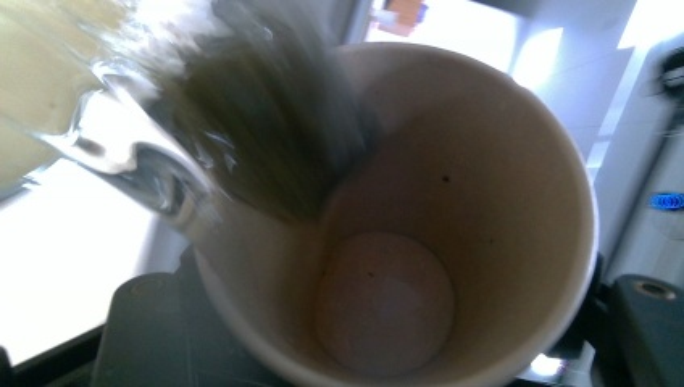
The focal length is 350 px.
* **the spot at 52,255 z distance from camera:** 25.9 cm
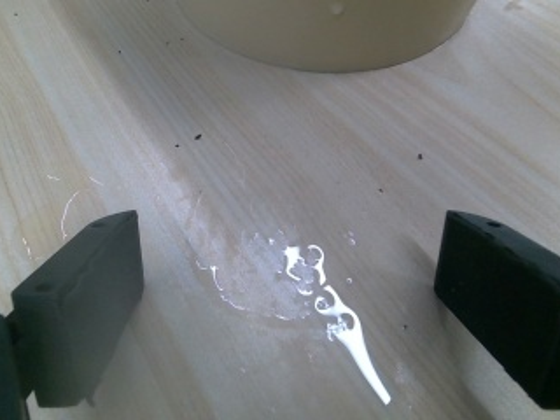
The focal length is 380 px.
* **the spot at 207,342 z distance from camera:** 9.5 cm
